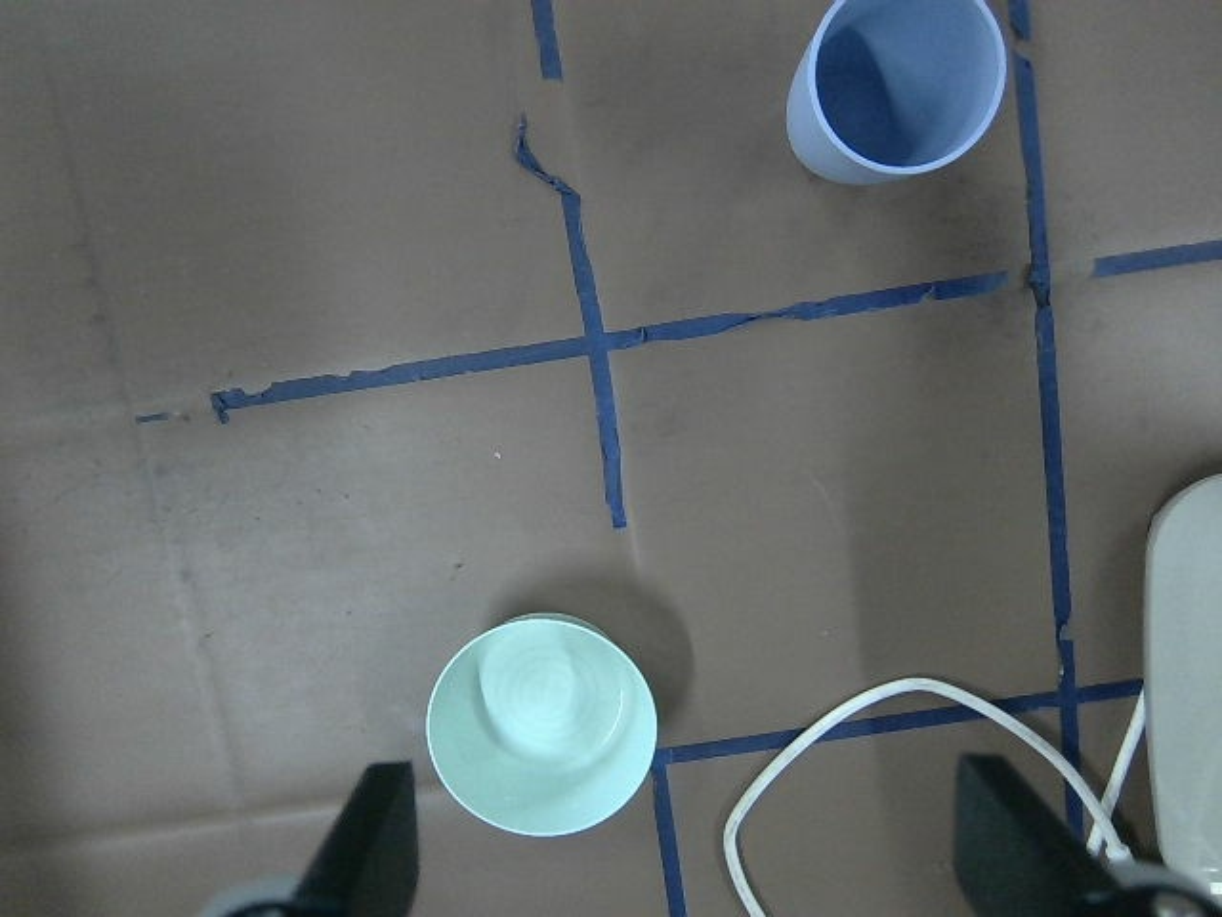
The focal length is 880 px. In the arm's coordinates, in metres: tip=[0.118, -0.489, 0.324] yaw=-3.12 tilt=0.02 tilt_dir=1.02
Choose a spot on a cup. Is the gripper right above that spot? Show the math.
Cup: pixel (541, 730)
Where the gripper would land: (644, 503)
Gap right in the picture ≈ -0.060 m
Gap up in the picture ≈ -0.130 m
Picture right, in the arm's axes = (cos(yaw), sin(yaw)) = (cos(-3.12), sin(-3.12)) = (-1.000, -0.022)
Picture up, in the arm's axes = (-sin(yaw), cos(yaw)) = (0.022, -1.000)
Move = gap right × picture right + gap up × picture up = -0.060 × (-1.000, -0.022) + (-0.130) × (0.022, -1.000) = (0.057, 0.131) m
Target = tip + move = (0.118, -0.489) + (0.057, 0.131) = (0.175, -0.358) m
Length of the move = √(0.057² + 0.131²) = 0.143 m
Lined up (within 0.02 m)? 0.143 ≥ 0.02, so no
